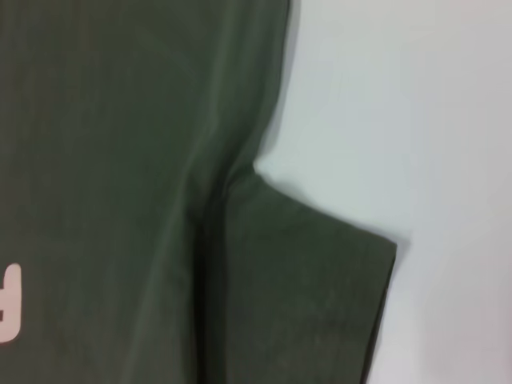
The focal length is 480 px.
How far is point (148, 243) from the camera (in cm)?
28.6
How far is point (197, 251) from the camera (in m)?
0.261
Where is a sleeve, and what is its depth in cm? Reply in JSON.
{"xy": [298, 280], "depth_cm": 25.4}
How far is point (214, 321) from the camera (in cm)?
25.9
